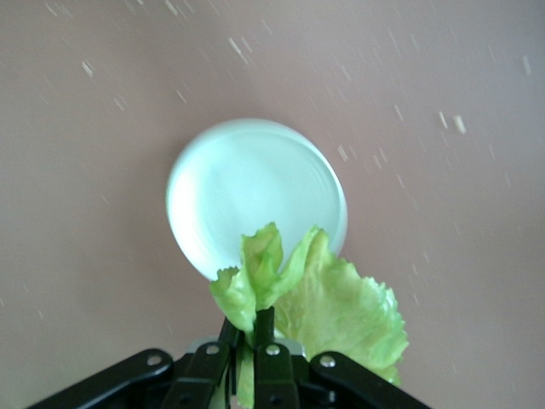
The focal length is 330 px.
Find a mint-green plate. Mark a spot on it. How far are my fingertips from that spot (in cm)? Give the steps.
Where the fingertips would meet: pixel (253, 326), depth ≈ 16.4 cm
Mint-green plate: pixel (250, 174), depth ≈ 37.4 cm
Ahead = object depth − fingertip depth = 37.4 − 16.4 = 21.0 cm
Right of the fingertips ≈ -1.6 cm
Down from the fingertips ≈ -9.6 cm
Total distance = √(ahead² + right² + down²) = √(21.0² + (-1.6)² + (-9.6)²) = 23.1 cm
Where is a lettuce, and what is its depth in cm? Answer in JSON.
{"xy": [329, 308], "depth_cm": 14.8}
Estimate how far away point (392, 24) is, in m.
0.32
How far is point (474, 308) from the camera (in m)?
0.40
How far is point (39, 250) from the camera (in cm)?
44.2
